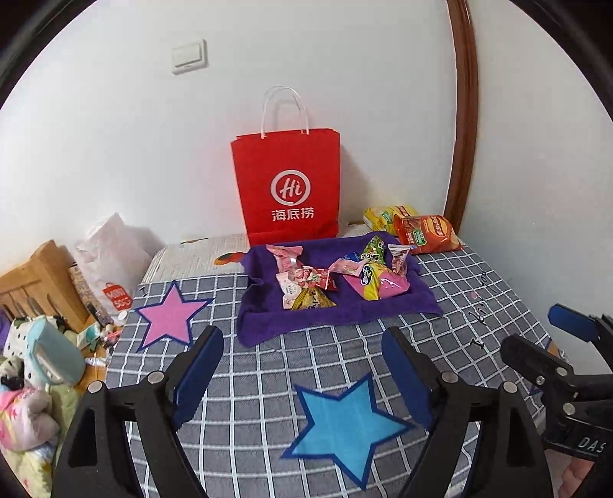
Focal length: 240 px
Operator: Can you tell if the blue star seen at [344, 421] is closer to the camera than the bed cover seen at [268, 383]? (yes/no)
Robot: yes
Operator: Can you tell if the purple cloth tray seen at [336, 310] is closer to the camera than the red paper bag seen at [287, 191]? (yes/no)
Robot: yes
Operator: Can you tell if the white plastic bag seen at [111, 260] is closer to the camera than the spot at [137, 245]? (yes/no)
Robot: yes
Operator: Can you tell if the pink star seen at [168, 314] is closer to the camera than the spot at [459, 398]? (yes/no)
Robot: no
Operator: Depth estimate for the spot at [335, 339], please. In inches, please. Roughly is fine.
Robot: approximately 14 in
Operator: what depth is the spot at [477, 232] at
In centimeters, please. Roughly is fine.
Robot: approximately 64 cm
